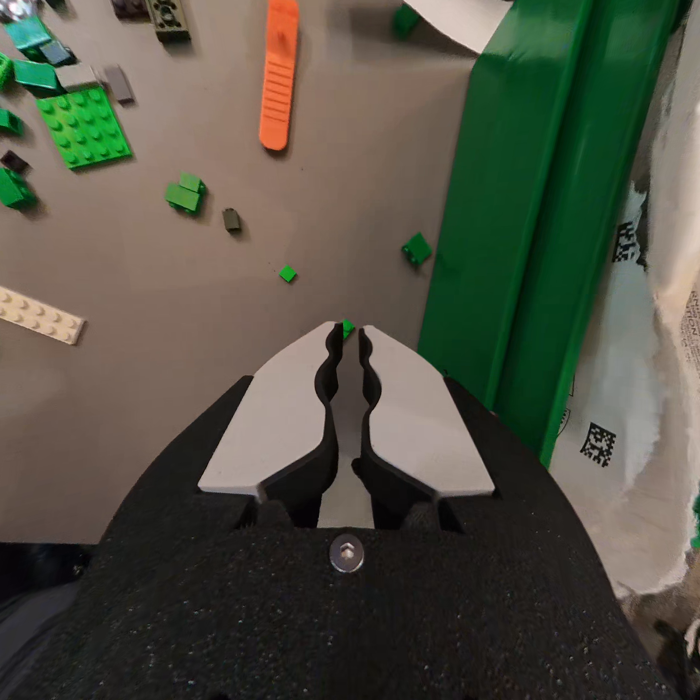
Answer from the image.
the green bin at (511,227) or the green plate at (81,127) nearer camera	the green bin
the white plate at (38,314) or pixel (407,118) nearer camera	the white plate at (38,314)
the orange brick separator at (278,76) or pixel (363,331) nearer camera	pixel (363,331)
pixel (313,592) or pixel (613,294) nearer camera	pixel (313,592)
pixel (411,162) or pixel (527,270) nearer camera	pixel (527,270)
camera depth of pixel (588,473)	87 mm
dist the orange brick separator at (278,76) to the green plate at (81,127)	107 mm
